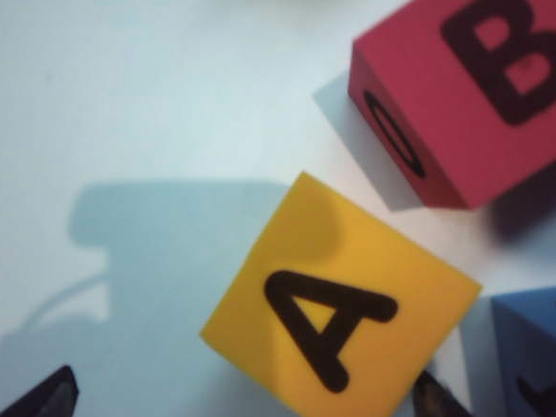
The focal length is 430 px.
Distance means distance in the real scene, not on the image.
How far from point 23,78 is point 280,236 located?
5.17 inches

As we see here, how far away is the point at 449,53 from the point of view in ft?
0.326

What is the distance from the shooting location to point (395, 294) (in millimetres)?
100

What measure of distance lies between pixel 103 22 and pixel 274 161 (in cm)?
8.4

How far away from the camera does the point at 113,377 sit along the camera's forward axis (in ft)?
0.538

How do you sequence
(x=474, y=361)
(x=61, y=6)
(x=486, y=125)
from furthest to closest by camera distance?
(x=61, y=6) → (x=474, y=361) → (x=486, y=125)

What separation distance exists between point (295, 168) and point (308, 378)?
7.5 centimetres

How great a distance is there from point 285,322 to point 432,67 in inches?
2.73

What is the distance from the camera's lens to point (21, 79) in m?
0.169

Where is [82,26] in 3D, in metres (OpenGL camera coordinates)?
(-0.074, 0.069, -0.165)

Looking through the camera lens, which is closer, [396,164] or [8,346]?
[396,164]

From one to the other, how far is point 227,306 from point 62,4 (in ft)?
0.453

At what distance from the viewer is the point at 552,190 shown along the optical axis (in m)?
0.142

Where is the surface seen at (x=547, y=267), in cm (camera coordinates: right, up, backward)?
(9.0, -2.0, -14.3)

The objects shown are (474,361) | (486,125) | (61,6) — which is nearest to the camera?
(486,125)

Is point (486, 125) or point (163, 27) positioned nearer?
point (486, 125)

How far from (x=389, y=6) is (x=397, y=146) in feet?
0.182

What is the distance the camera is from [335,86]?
0.153 m

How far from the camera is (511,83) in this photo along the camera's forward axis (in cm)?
9.7

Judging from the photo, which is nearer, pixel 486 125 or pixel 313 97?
pixel 486 125

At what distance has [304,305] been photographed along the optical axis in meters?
0.103

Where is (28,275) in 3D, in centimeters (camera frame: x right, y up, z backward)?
(-9.6, -2.6, -16.8)

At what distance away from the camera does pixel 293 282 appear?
0.103 m
